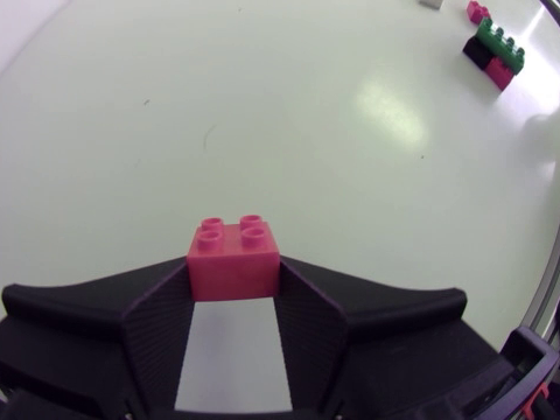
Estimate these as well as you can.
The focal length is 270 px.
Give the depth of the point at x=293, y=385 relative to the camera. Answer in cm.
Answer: 8
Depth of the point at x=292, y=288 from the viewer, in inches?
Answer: 3
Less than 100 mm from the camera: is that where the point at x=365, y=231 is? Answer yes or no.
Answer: No.
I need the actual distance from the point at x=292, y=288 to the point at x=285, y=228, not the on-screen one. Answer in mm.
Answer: 97
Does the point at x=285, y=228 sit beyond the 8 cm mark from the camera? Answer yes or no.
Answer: Yes.
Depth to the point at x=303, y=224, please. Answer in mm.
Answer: 176
